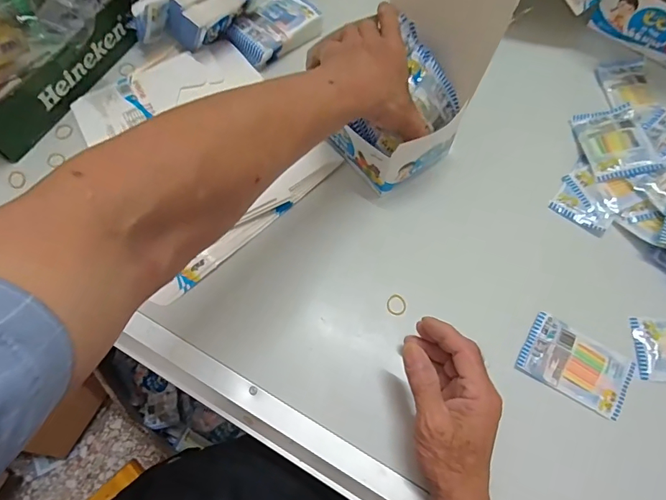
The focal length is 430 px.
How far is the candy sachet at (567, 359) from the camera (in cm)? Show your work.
Endpoints: (526, 338), (626, 394)
True span ≈ 10.9 cm
Apparent span = √((626 - 526)² + (394 - 338)²) = 115 px
Depth = focal length · true span / apparent span = 430 · 10.9 / 115 = 40.8 cm
